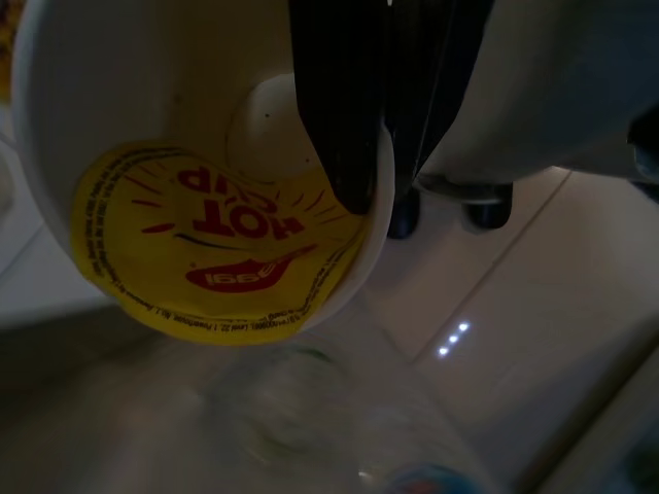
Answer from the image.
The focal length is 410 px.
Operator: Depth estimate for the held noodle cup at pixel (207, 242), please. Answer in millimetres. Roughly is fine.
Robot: About 111 mm.
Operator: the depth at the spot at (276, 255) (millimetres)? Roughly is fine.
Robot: Approximately 114 mm.
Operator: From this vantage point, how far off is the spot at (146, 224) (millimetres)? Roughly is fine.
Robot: The spot at (146, 224) sits about 102 mm away.
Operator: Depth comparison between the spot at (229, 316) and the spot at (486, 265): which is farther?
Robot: It would be the spot at (486, 265).
